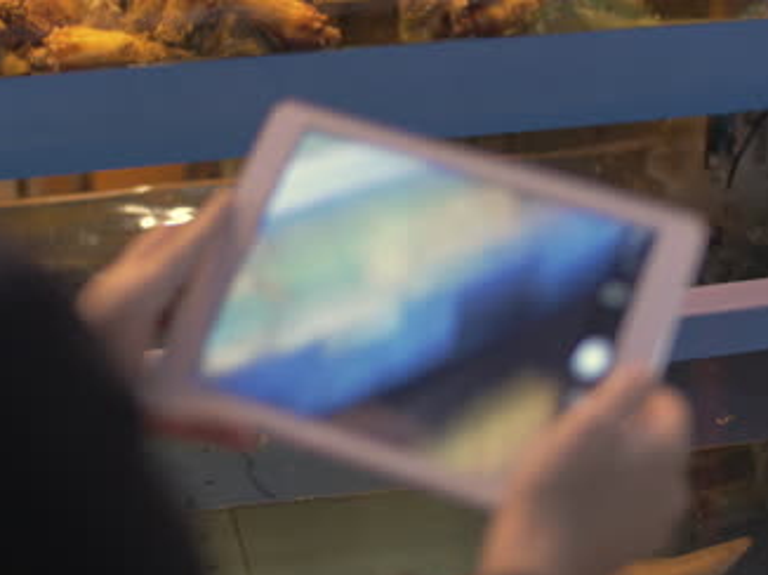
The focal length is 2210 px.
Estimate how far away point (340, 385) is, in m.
1.163
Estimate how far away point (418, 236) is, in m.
1.211
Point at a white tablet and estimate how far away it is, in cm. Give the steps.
Location: (418, 302)
Endpoints: (177, 316), (691, 279)
Span in pixels = √((691 - 177)² + (316 - 279)²) = 515 px
Actual span ≈ 27.5 cm
Distance = focal length · actual span / span in pixels = 2210 · 27.5 / 515 = 118.0 cm
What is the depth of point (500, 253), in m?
1.205
